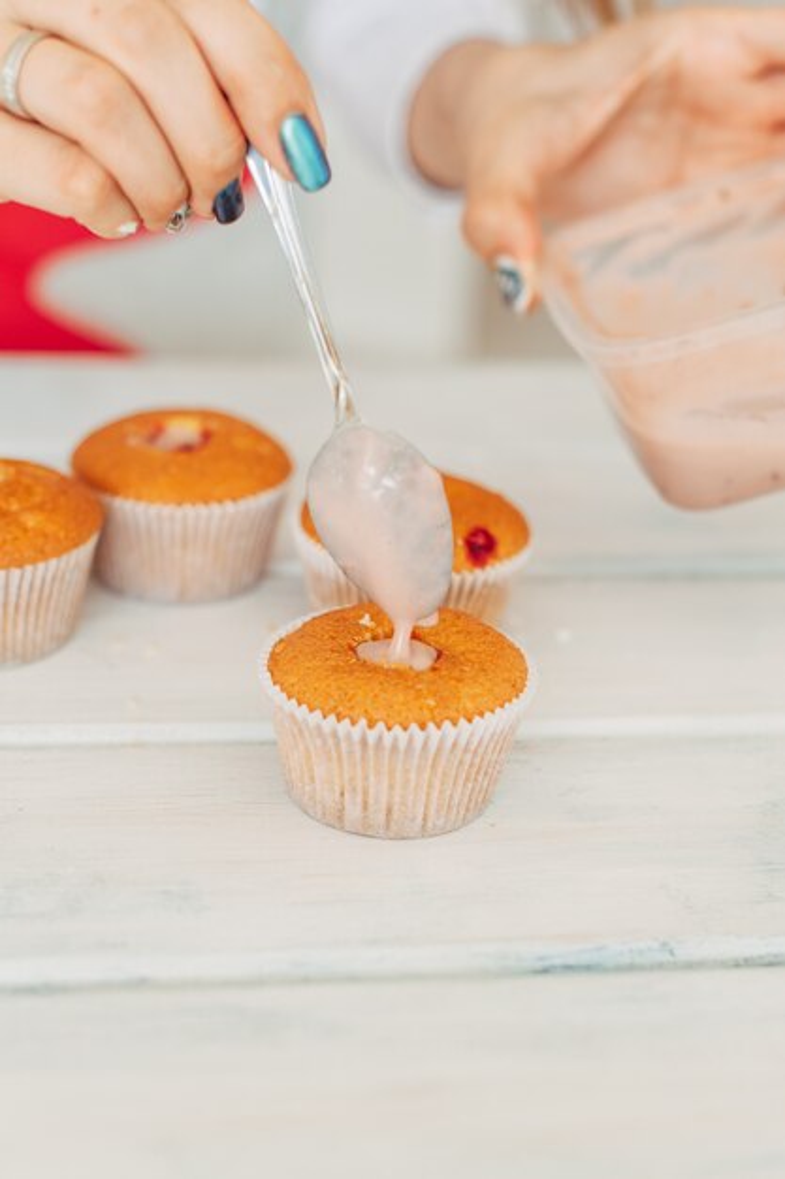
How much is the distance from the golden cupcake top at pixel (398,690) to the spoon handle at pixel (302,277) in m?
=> 0.115 m
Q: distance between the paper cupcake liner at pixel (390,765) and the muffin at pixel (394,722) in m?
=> 0.013 m
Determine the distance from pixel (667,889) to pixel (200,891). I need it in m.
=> 0.117 m
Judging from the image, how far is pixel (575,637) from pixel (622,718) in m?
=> 0.057 m
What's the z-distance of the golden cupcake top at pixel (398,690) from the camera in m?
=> 0.603 m
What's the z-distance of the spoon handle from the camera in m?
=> 0.627 m
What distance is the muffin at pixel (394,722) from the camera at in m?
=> 0.598 m
